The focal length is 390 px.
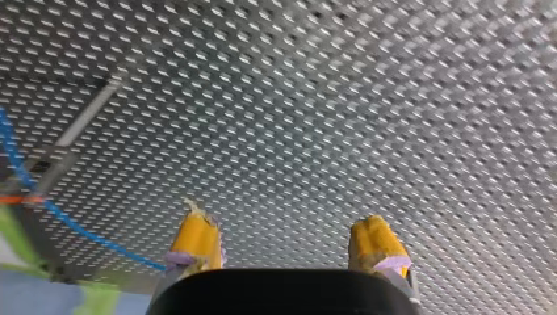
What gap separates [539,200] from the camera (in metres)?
0.417

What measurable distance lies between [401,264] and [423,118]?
11.24 inches

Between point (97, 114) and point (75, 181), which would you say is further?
point (75, 181)

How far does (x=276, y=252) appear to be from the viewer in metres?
0.541

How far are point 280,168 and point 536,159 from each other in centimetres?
25.4

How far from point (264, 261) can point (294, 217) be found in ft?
0.355

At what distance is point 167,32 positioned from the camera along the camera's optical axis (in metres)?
0.350

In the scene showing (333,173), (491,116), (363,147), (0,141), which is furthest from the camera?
(0,141)

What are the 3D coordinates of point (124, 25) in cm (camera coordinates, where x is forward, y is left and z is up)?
(35.2, 13.8, 12.7)

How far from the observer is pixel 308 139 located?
0.406 meters

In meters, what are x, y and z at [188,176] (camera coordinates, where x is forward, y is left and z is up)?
(0.467, 0.108, -0.009)

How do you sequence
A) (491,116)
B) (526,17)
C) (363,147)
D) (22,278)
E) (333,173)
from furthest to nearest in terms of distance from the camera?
(22,278) → (333,173) → (363,147) → (491,116) → (526,17)

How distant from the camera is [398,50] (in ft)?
1.092

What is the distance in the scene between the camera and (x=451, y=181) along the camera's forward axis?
0.418m

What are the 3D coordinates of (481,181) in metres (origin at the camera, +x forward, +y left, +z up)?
(0.412, -0.209, -0.014)

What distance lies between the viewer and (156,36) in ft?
1.161

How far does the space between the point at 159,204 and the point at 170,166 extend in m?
0.072

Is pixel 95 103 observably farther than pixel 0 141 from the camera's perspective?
No

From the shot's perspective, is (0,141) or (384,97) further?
(0,141)

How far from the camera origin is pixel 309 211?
1.570 ft

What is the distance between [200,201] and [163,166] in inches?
2.57

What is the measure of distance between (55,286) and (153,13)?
2.109ft

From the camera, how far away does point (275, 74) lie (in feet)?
1.190
